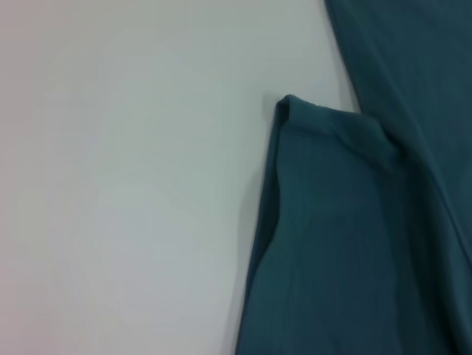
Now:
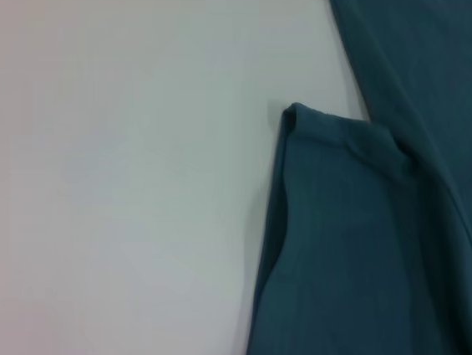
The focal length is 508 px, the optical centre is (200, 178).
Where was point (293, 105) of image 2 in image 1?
[287, 97]
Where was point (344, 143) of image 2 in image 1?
[335, 134]
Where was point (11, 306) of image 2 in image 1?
[16, 285]
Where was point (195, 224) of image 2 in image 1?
[191, 210]
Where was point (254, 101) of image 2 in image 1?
[249, 93]
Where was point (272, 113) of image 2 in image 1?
[266, 105]
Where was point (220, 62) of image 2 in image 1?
[216, 54]
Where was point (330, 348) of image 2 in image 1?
[319, 328]
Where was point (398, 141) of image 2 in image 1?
[387, 132]
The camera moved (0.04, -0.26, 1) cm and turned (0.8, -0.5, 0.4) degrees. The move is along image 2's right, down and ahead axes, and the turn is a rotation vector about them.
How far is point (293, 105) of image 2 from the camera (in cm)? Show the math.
Same point in image 1: (287, 97)
Lens distortion: small
Corrected for the turn = (287, 97) rotated by (-0.8, 0.5, -0.4) degrees = (291, 104)
Parallax in x = 291 - 293 = -2 px, too small to triangulate
Estimated depth ≈ 28.4 cm
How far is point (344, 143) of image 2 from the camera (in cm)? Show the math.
Same point in image 1: (335, 134)
Lens distortion: small
Corrected for the turn = (335, 134) rotated by (-0.8, 0.5, -0.4) degrees = (339, 140)
Parallax in x = 339 - 344 = -5 px, too small to triangulate
Estimated depth ≈ 29.0 cm
